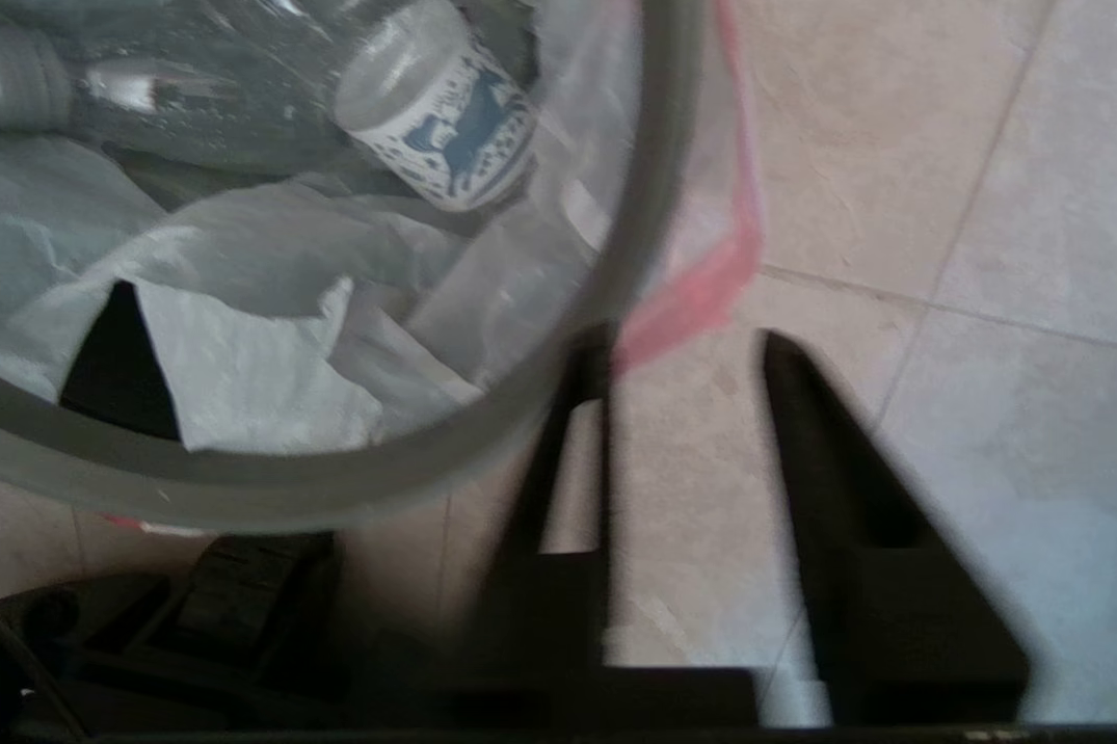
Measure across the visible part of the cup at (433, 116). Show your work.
True span: about 5.9 cm
Endpoints: (390, 169), (489, 49)
Span in the image = sqrt((489 - 390)^2 + (169 - 49)^2) = 156 px
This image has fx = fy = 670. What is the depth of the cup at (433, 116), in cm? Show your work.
Distance from the camera = focal length * true span / span in the image = 670 * 5.9 / 156 = 25.3 cm
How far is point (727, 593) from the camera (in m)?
0.559
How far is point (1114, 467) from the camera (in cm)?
49.2
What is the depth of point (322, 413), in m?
0.200
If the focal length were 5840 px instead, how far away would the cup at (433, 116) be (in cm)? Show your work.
Distance from the camera = focal length * true span / span in the image = 5840 * 5.9 / 156 = 220.9 cm
